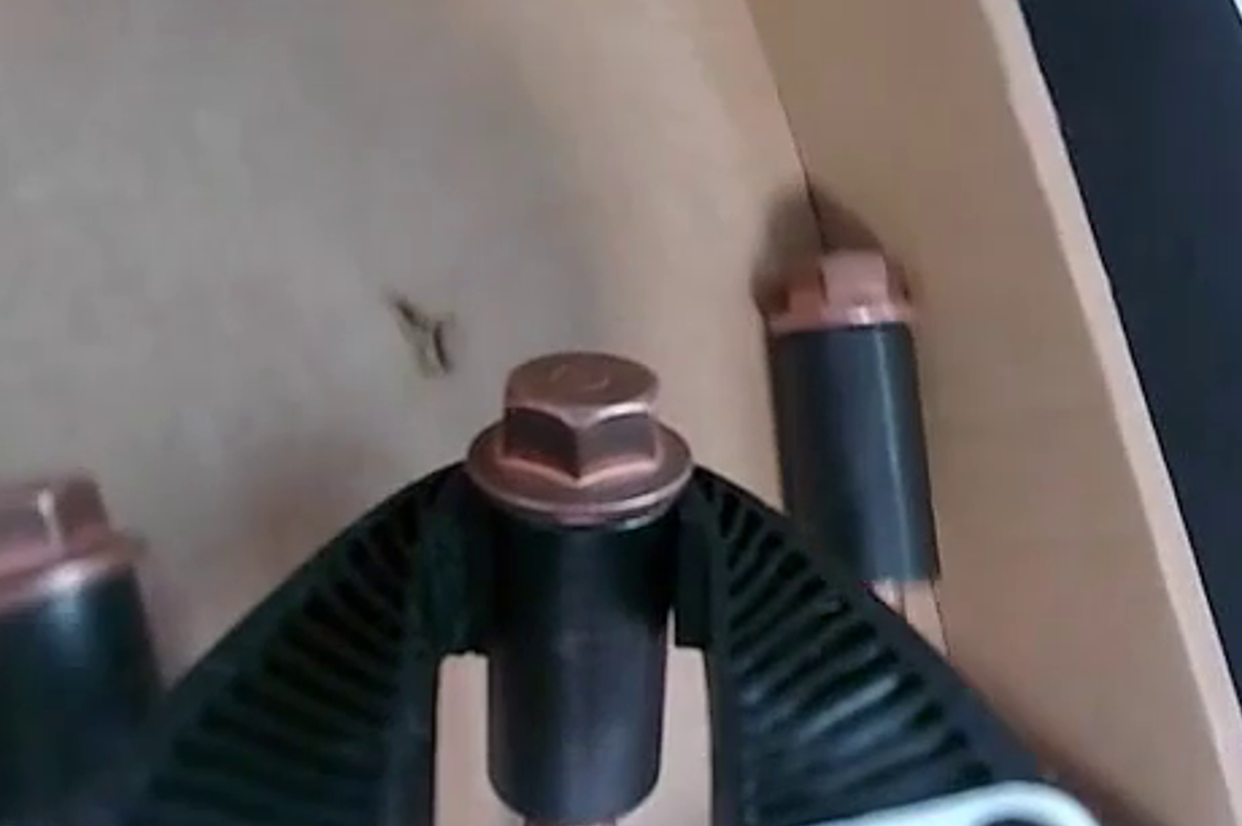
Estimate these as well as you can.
| the black cylindrical sleeve measured width | 1.7 cm |
| real distance the black cylindrical sleeve at (576, 641) to the brown cardboard box at (946, 168) | 8.5 cm |
| the brown cardboard box depth from viewpoint | 16.6 cm |
| camera depth of the copper hex-head bolt | 11.0 cm |
